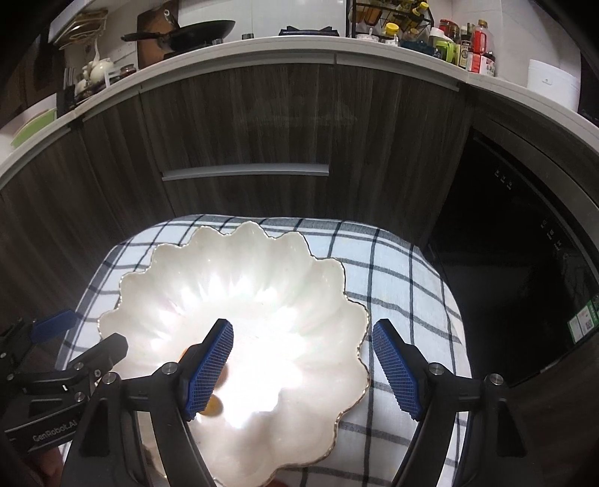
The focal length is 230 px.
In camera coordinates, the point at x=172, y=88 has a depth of 449 mm.
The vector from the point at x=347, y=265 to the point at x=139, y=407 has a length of 294 mm.
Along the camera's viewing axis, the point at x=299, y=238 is 261 mm out.
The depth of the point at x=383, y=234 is 359 mm.
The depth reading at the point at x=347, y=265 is 317 mm.
